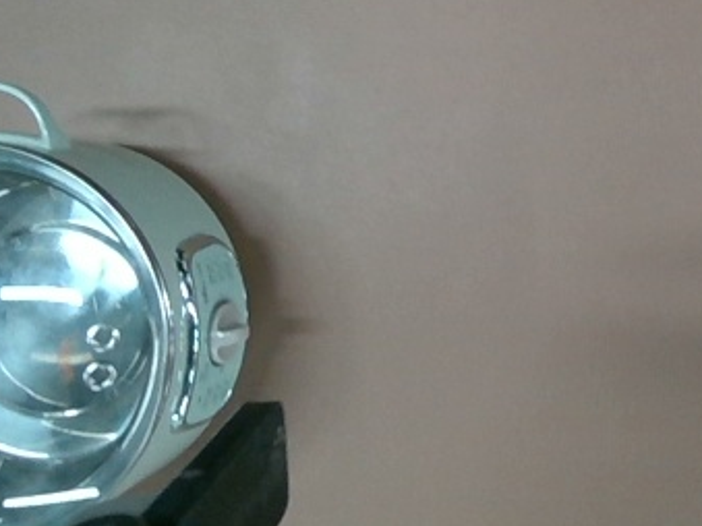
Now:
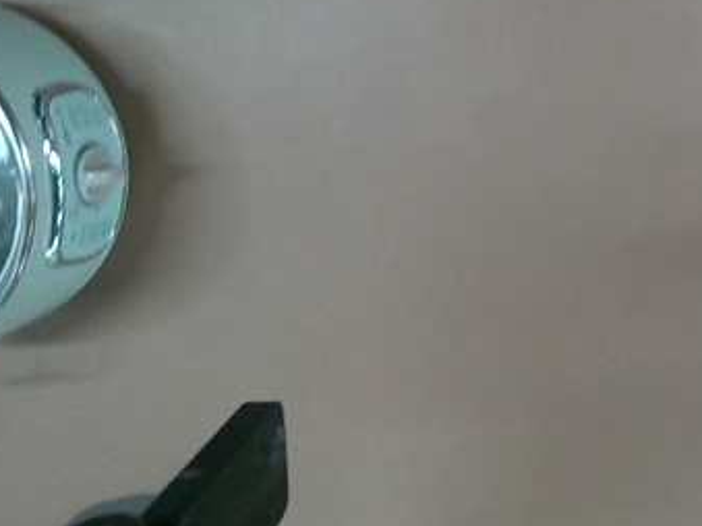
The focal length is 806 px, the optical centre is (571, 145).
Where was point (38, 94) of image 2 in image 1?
[181, 248]
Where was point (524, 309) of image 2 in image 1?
[644, 484]
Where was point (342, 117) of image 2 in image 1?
[465, 273]
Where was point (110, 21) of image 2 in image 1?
[238, 168]
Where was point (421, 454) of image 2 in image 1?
out of view
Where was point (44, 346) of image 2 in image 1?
hidden
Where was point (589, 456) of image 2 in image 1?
out of view
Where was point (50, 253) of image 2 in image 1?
[177, 416]
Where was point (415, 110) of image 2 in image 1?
[540, 269]
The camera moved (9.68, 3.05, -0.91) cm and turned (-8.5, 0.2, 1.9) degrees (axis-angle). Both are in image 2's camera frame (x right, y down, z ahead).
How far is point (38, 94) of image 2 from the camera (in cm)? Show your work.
Same point in image 1: (181, 248)
Lens distortion: too large to triangulate
Depth ≈ 51.2 cm
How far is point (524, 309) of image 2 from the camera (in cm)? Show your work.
Same point in image 1: (644, 484)
Lens distortion: small
Corrected for the turn = (644, 484) rotated by (8.5, -0.2, -1.9) degrees = (646, 348)
Shift in x = 646 - 524 = 122 px
Pixels from centre = 646 - 571 = 75 px
Depth = (focal length · move right - pixels from centre · move ahead) / shift = (806 · 9.68 - 75 · (-0.91)) / 122 = (7802.08 - (-68.25)) / 122 = 7870.33 / 122 = 64.5 cm
